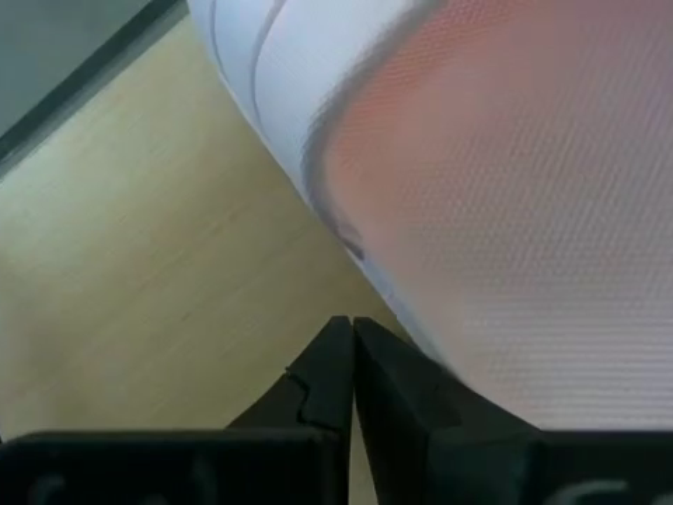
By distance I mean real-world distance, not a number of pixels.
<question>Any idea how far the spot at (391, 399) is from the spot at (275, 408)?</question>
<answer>2.0 centimeters</answer>
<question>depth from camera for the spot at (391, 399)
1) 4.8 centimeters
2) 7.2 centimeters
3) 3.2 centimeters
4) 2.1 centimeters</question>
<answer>2)</answer>
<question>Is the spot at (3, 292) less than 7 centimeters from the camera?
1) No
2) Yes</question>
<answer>1)</answer>
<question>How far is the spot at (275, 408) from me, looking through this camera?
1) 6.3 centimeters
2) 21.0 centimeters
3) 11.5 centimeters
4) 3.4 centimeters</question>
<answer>1)</answer>
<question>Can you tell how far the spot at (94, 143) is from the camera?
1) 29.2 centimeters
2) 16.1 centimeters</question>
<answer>2)</answer>
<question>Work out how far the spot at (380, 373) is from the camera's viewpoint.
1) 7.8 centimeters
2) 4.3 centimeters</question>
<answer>1)</answer>
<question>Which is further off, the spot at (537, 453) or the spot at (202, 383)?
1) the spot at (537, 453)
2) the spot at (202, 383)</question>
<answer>2)</answer>
